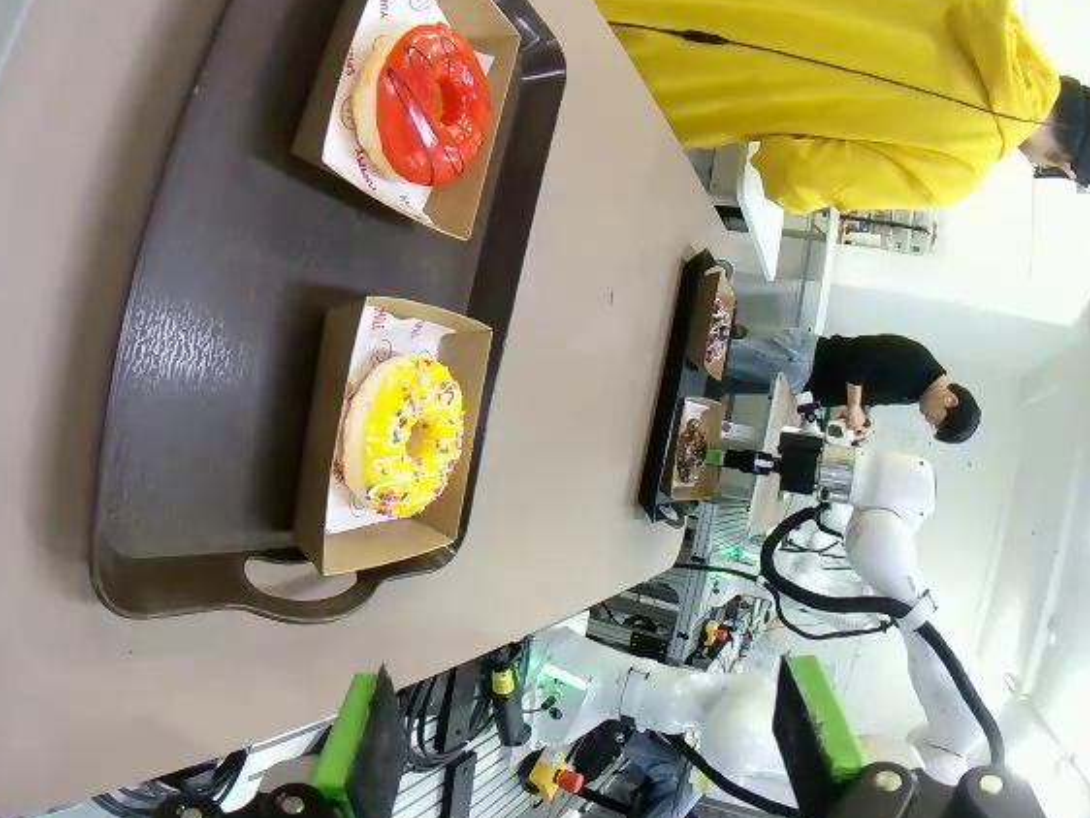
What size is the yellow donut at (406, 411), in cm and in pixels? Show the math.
True span: about 9.3 cm
Edge pixels: (402, 355), (402, 516)
Apparent span = 516 - 355 = 161 px
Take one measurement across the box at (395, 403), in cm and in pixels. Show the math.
True span: about 15.0 cm
Edge pixels: (370, 566), (412, 302)
Apparent span = sqrt((412 - 370)^2 + (566 - 302)^2) = 267 px
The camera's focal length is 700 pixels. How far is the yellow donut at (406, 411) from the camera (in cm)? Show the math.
Distance = focal length * true span / apparent span = 700 * 9.3 / 161 = 40.4 cm
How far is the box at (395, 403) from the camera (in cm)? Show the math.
Distance = focal length * true span / apparent span = 700 * 15.0 / 267 = 39.3 cm
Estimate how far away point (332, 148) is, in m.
0.310
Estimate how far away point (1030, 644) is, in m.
3.660
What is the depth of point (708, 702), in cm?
109.2
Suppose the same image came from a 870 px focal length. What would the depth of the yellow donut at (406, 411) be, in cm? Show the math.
Distance = focal length * true span / apparent span = 870 * 9.3 / 161 = 50.3 cm
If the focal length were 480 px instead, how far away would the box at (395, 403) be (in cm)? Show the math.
Distance = focal length * true span / apparent span = 480 * 15.0 / 267 = 27.0 cm
